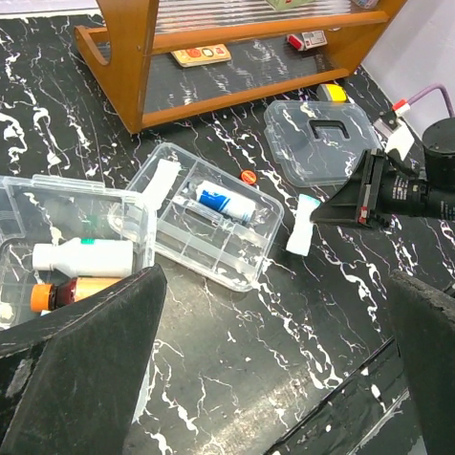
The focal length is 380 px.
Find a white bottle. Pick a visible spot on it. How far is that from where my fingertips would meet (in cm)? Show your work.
Where the fingertips would meet: pixel (273, 276), depth ≈ 14.9 cm
White bottle: pixel (81, 256), depth ≈ 40.1 cm
Ahead = object depth − fingertip depth = 40.1 − 14.9 = 25.2 cm
Right of the fingertips ≈ -20.9 cm
Down from the fingertips ≈ 1.2 cm
Distance = √(ahead² + right² + down²) = √(25.2² + (-20.9)² + 1.2²) = 32.8 cm
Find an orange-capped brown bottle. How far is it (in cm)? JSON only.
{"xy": [50, 297], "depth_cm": 37.9}
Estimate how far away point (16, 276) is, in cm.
40.8
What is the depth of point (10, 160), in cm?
46.2
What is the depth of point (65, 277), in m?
0.427
